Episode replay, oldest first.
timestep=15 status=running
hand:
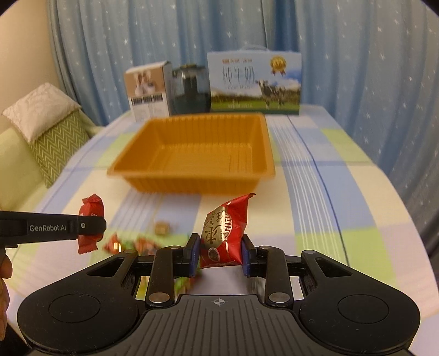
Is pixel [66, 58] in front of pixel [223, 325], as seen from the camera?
No
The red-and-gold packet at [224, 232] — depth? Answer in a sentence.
The red-and-gold packet at [224, 232] is at a depth of 13.1 centimetres.
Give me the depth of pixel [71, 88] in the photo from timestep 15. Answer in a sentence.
From where the picture was taken, pixel [71, 88] in the photo from timestep 15 is about 110.3 centimetres away.
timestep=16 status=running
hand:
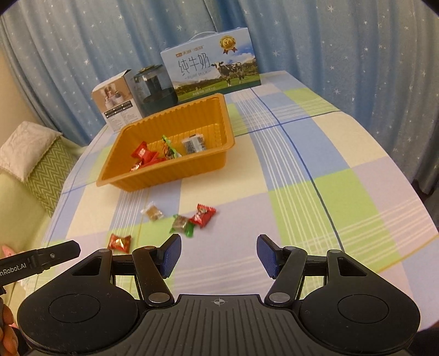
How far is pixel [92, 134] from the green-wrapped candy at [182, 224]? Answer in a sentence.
The estimated distance from the green-wrapped candy at [182, 224] to pixel [92, 134] is 132.7 centimetres.
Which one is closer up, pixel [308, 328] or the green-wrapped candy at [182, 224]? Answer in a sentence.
When pixel [308, 328] and the green-wrapped candy at [182, 224] are compared by distance to the camera, the closer is pixel [308, 328].
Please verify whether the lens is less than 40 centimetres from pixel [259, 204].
Yes
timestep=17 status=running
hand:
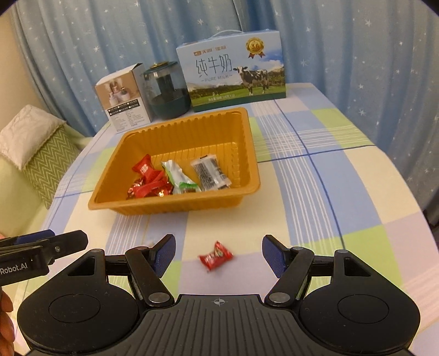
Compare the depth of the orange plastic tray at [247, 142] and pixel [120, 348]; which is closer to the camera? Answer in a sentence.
Between the orange plastic tray at [247, 142] and pixel [120, 348], the one more in the foreground is pixel [120, 348].
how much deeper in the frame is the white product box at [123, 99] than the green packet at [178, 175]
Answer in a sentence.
Along the depth axis, the white product box at [123, 99] lies beyond the green packet at [178, 175] by 18.0 centimetres.
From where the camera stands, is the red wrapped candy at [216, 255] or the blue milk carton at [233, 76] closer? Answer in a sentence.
Between the red wrapped candy at [216, 255] and the blue milk carton at [233, 76], the one more in the foreground is the red wrapped candy.
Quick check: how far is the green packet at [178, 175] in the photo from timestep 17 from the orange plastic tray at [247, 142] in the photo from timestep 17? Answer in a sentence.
The actual distance between the green packet at [178, 175] in the photo from timestep 17 and the orange plastic tray at [247, 142] in the photo from timestep 17 is close to 12.8 centimetres.
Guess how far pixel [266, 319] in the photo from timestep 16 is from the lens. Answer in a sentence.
Pixel [266, 319] in the photo from timestep 16 appears at a camera distance of 4.7 centimetres.
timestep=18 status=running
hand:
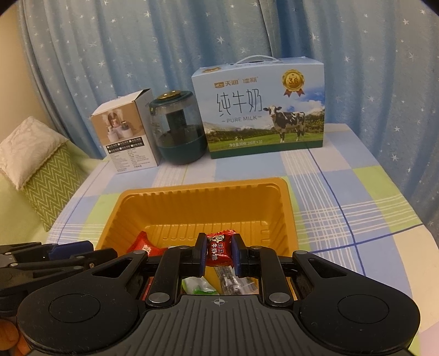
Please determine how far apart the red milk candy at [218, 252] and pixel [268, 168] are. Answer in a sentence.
The distance separating the red milk candy at [218, 252] and pixel [268, 168] is roughly 32.9 centimetres.
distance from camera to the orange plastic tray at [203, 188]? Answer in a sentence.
The depth of the orange plastic tray at [203, 188] is 30.4 centimetres.
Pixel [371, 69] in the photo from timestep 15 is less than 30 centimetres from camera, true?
No
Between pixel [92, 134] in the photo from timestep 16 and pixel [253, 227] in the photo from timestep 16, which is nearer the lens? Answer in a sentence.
Between pixel [253, 227] in the photo from timestep 16 and pixel [92, 134] in the photo from timestep 16, the lens is nearest to pixel [253, 227] in the photo from timestep 16.
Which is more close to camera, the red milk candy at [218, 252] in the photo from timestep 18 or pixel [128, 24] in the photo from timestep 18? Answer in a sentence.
Measured from the camera, the closer of the red milk candy at [218, 252] in the photo from timestep 18 and pixel [128, 24] in the photo from timestep 18 is the red milk candy at [218, 252] in the photo from timestep 18.
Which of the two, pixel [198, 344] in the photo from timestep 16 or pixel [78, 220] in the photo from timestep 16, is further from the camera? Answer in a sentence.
Looking at pixel [198, 344] in the photo from timestep 16 and pixel [78, 220] in the photo from timestep 16, the one further back is pixel [78, 220] in the photo from timestep 16.
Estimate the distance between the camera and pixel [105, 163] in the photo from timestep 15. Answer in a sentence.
Measured from the camera, pixel [105, 163] in the photo from timestep 15 is 46.6 centimetres away.
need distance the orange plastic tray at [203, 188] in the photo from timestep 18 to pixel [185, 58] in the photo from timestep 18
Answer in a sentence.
A straight line from the orange plastic tray at [203, 188] in the photo from timestep 18 to pixel [185, 58] in the photo from timestep 18 would be 55.6 centimetres long.
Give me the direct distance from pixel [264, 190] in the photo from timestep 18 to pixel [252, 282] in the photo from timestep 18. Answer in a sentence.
The actual distance between pixel [264, 190] in the photo from timestep 18 and pixel [252, 282] in the photo from timestep 18 is close to 13.0 centimetres.
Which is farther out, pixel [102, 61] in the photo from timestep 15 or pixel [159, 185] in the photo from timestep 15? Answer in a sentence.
Between pixel [159, 185] in the photo from timestep 15 and pixel [102, 61] in the photo from timestep 15, the one that lies farther from the camera is pixel [102, 61] in the photo from timestep 15.
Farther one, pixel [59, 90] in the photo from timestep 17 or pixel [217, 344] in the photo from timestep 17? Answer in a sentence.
As for pixel [59, 90] in the photo from timestep 17 and pixel [217, 344] in the photo from timestep 17, the farther away is pixel [59, 90] in the photo from timestep 17.
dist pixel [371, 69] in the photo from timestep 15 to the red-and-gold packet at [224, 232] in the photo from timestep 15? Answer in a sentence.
The distance separating pixel [371, 69] in the photo from timestep 15 and the red-and-gold packet at [224, 232] in the photo from timestep 15 is roughly 84.8 centimetres.
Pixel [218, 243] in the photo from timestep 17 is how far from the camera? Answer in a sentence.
The range from the camera to pixel [218, 243] in the photo from timestep 17 is 26.7 centimetres.
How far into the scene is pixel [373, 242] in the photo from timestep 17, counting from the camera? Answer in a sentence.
Pixel [373, 242] in the photo from timestep 17 appears at a camera distance of 21.9 centimetres.
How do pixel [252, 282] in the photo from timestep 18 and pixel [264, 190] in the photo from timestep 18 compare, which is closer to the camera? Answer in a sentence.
Out of pixel [252, 282] in the photo from timestep 18 and pixel [264, 190] in the photo from timestep 18, closest to the camera is pixel [252, 282] in the photo from timestep 18.
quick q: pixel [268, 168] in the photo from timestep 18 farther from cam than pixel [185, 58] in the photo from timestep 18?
No
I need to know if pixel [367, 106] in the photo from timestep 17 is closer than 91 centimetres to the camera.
Yes
